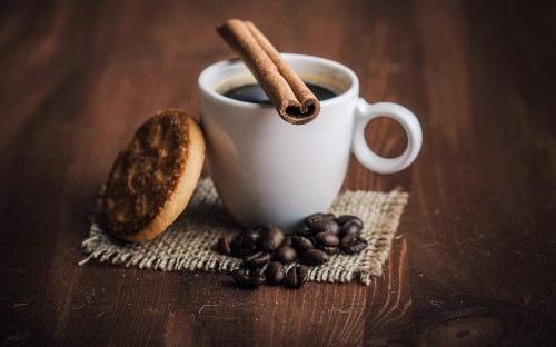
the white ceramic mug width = 3 inches
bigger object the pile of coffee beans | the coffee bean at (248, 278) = the pile of coffee beans
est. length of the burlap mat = 5 inches
